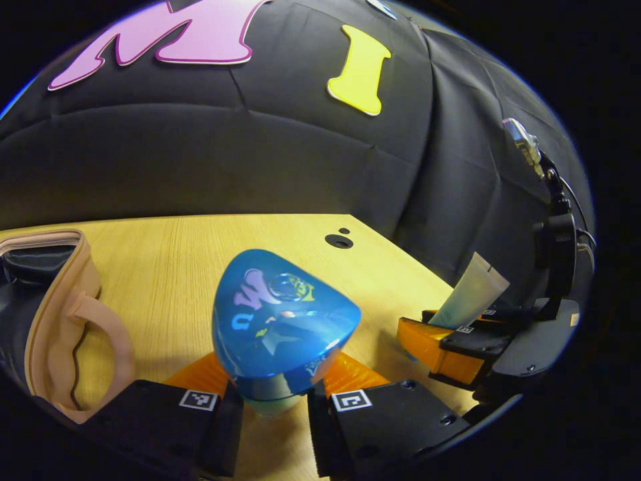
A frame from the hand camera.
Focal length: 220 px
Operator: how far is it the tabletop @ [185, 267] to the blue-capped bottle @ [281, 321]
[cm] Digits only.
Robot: 22.8
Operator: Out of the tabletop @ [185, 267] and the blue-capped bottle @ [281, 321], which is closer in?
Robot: blue-capped bottle
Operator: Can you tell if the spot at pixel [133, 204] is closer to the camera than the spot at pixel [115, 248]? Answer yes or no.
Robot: No.
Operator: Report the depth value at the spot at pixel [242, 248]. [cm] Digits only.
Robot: 29.6
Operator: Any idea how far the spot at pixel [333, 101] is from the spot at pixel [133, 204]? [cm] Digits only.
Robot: 41.6
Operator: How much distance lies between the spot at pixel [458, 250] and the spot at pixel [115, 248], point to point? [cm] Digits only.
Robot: 81.2
